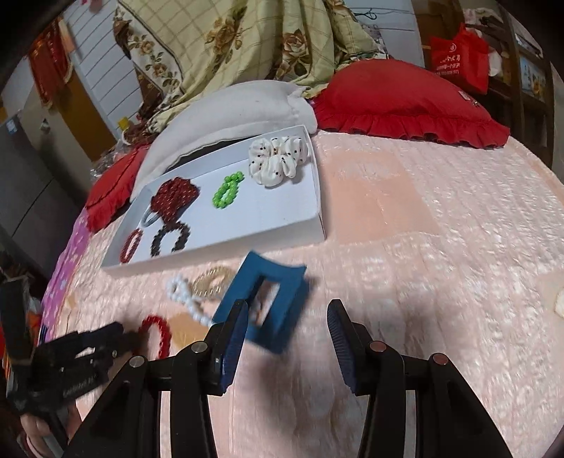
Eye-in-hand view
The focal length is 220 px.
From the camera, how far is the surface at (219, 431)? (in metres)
The camera is 0.117 metres from the surface at (219, 431).
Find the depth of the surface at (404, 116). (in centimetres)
The camera is 25.3 centimetres from the surface at (404, 116).
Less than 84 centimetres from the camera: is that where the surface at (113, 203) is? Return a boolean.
True
